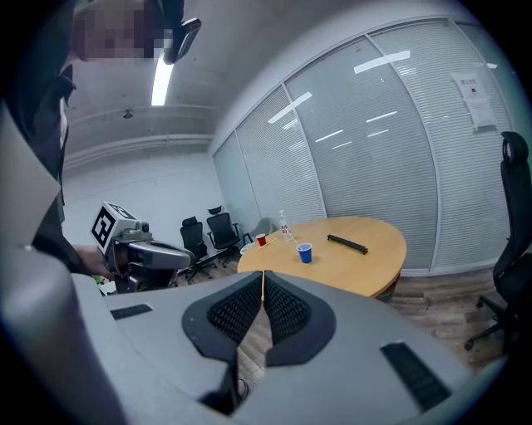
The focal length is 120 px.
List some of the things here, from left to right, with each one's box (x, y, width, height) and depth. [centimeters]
- black office chair: [180, 217, 36, 65]; 229.9 cm
- black office chair: [207, 212, 33, 56]; 263.1 cm
- gray chair: [243, 217, 35, 29]; 181.0 cm
- clear plastic bottle: [279, 210, 14, 32]; 86.0 cm
- blue paper cup: [297, 243, 15, 20]; 54.6 cm

